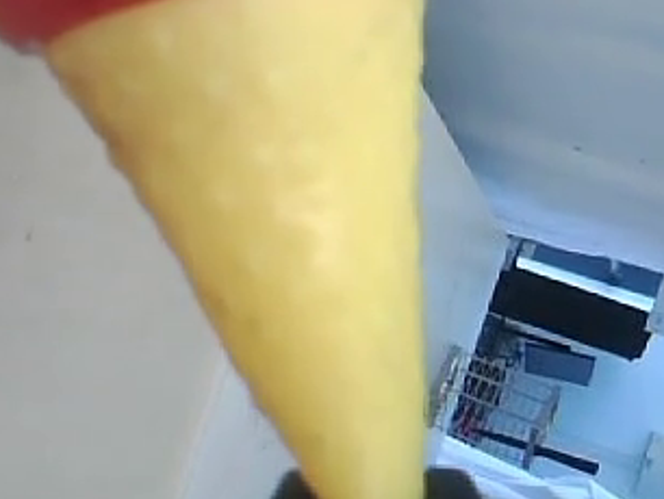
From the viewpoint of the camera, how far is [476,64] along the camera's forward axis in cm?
130.2

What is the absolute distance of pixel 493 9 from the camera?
112.7cm

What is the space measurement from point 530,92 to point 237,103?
1285 mm

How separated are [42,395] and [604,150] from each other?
3.333ft

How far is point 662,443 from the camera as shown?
4.572 m

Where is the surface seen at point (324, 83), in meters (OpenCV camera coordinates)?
(-0.001, -0.015, 0.096)

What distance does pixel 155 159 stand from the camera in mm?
99

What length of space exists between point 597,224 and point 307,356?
73.19 inches

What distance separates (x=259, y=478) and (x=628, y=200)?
0.879 m

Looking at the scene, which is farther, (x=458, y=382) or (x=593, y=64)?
(x=458, y=382)

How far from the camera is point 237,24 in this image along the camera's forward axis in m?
0.092

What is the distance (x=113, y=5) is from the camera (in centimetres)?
9.1

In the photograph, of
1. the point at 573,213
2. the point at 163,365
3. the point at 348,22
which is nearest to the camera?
the point at 348,22

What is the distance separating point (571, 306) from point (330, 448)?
455.8 centimetres

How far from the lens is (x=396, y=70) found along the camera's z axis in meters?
0.099

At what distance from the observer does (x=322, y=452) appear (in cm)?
10.2

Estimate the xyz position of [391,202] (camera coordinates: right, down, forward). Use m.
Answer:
(0.006, -0.004, 0.102)

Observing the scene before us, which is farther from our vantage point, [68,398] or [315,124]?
[68,398]

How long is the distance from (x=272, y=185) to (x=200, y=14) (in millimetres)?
17

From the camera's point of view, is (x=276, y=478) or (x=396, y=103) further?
(x=276, y=478)

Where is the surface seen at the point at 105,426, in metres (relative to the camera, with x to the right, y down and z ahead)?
(-0.152, 0.119, 0.721)

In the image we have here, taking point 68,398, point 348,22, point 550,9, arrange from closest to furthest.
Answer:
point 348,22 → point 68,398 → point 550,9

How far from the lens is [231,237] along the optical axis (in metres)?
0.100
